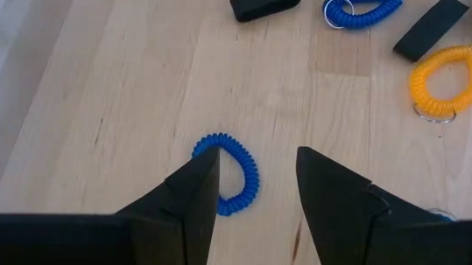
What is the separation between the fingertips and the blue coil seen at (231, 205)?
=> about 9 centimeters
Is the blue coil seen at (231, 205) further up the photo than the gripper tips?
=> no
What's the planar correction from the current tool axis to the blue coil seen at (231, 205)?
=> 1 centimeter to the left, 7 centimeters down
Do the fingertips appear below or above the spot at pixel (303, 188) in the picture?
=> above
